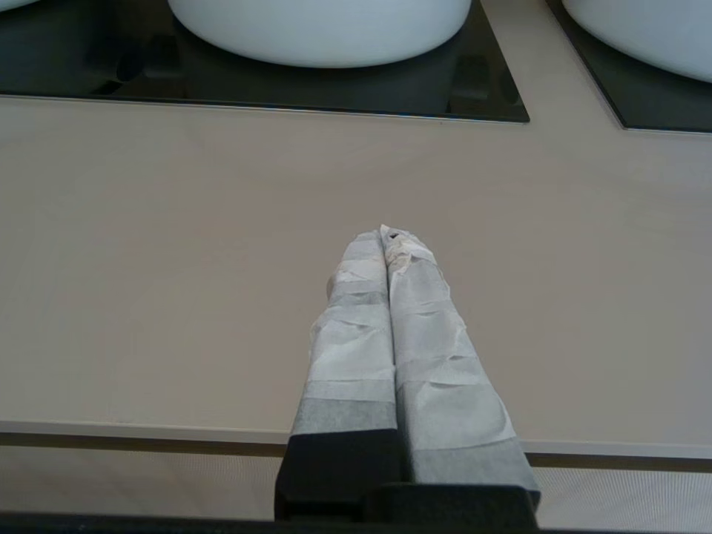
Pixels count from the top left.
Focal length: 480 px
Where along the depth axis is point 587,443, counting from the camera in millimetres?
Answer:
about 237 mm
Where along the depth axis is point 645,382, counting from the camera in millimetres?
Answer:
about 260 mm
Where along the depth axis is point 690,230, counting from the camera in millimetres?
Answer:
about 337 mm
Where along the depth axis is point 102,155, counting from the camera in millimetres?
Answer:
about 345 mm
Where along the depth axis is point 612,359, counting from the camera in millimetres?
Answer:
about 268 mm
